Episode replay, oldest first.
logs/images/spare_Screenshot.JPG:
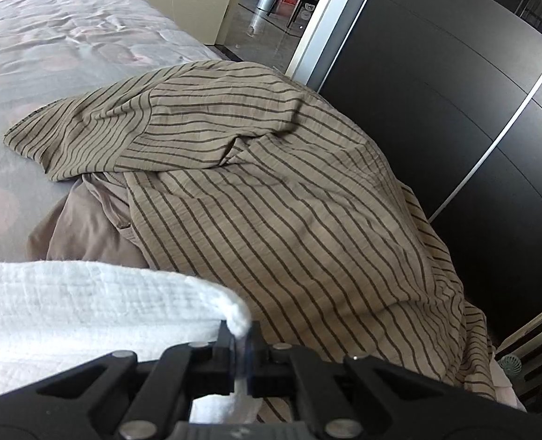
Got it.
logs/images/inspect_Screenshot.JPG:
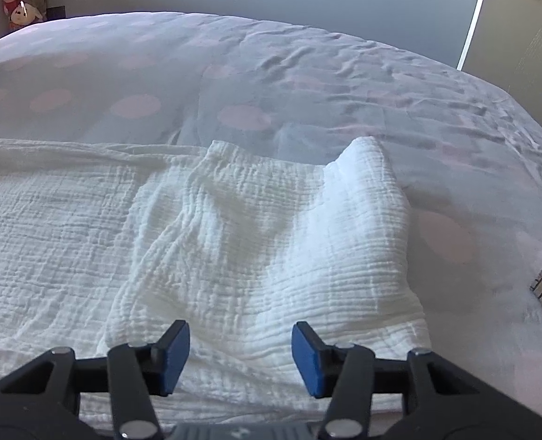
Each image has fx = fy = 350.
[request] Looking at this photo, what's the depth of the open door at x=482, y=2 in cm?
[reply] 120.2 cm.
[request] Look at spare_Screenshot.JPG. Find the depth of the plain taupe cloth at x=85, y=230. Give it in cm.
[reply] 26.5 cm.
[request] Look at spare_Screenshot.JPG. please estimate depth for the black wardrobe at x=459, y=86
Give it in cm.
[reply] 112.5 cm.
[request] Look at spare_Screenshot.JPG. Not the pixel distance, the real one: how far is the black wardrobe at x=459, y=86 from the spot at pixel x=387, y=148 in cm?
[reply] 43.9 cm.
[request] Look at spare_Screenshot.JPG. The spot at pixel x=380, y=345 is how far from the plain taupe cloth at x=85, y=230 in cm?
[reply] 25.7 cm.
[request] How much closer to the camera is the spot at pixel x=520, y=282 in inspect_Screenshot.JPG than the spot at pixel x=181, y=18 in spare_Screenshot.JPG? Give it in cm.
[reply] 149.2 cm.
